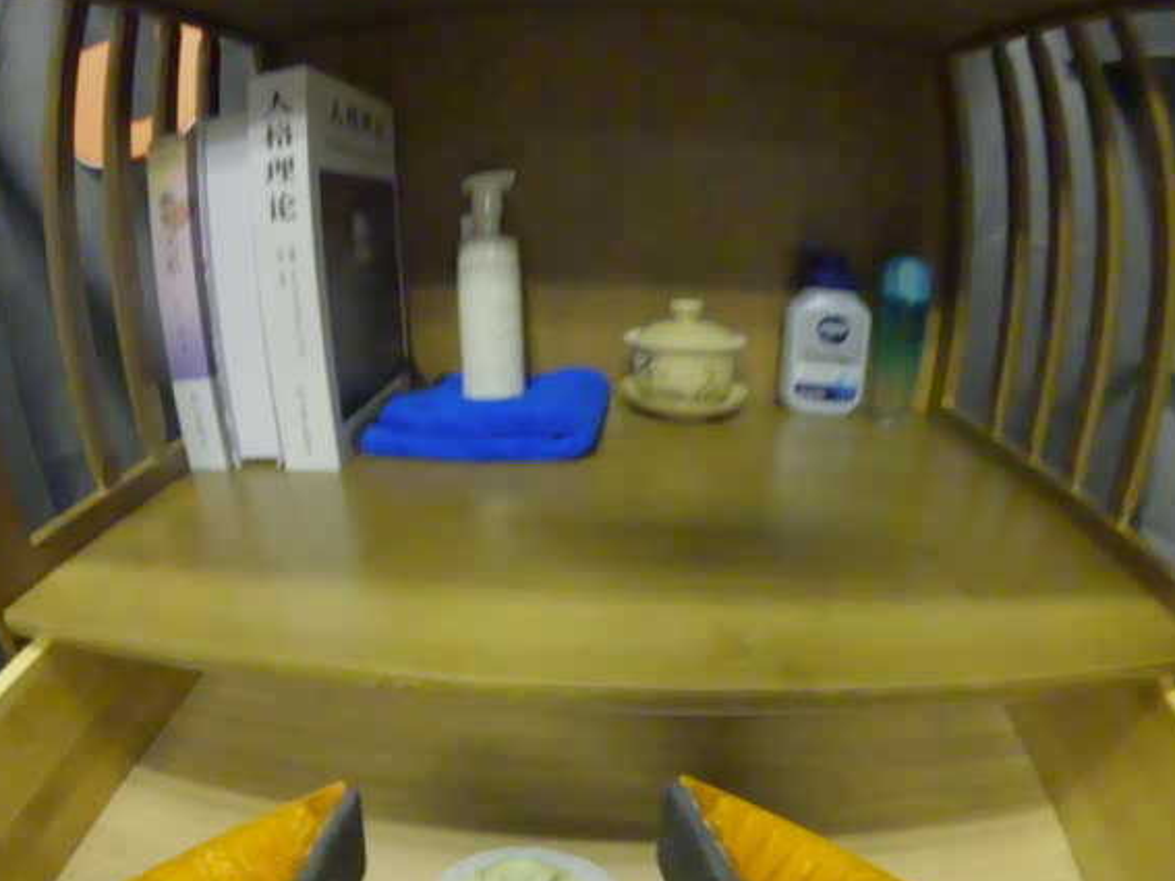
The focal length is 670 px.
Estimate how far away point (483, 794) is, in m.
0.30
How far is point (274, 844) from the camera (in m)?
0.11
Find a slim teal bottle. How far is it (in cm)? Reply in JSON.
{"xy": [908, 276], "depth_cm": 37.3}
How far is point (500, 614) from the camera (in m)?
0.23
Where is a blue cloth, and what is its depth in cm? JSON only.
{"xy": [438, 425], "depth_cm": 38.1}
